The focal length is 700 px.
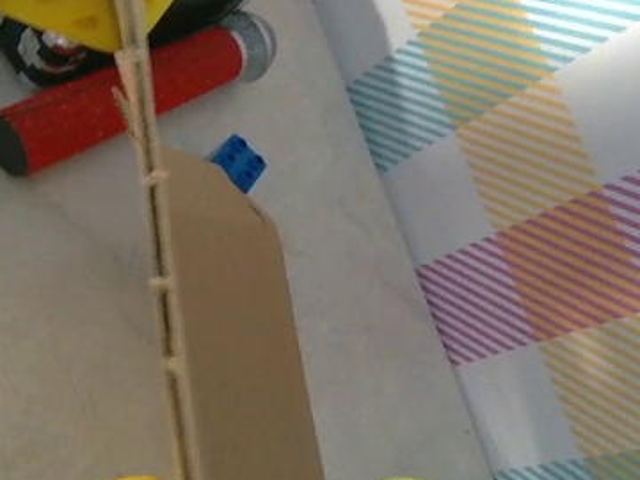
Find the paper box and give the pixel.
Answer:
[235, 340]

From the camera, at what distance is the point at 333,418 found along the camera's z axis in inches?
18.97

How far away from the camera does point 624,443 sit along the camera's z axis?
1.636ft

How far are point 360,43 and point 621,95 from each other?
23.1 centimetres

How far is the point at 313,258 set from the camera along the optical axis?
1.722ft

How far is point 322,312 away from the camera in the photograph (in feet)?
1.677

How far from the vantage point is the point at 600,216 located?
19.51 inches

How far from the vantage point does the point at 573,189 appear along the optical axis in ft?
1.661

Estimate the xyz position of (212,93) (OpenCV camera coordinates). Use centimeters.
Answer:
(-8.1, -10.9, 51.8)

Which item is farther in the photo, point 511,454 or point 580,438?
point 511,454

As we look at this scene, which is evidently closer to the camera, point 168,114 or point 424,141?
point 168,114

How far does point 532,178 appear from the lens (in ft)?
1.727

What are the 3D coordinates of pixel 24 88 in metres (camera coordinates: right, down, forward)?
(-0.181, -0.093, 0.415)

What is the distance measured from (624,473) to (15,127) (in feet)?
1.503

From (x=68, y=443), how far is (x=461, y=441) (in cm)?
32.2

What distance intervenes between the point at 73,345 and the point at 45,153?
0.108 m

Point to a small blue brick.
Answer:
(235, 162)

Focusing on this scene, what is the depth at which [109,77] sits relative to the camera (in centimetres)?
41.3

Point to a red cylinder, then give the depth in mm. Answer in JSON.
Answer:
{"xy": [70, 123], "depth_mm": 387}

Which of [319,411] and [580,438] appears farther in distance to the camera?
[580,438]
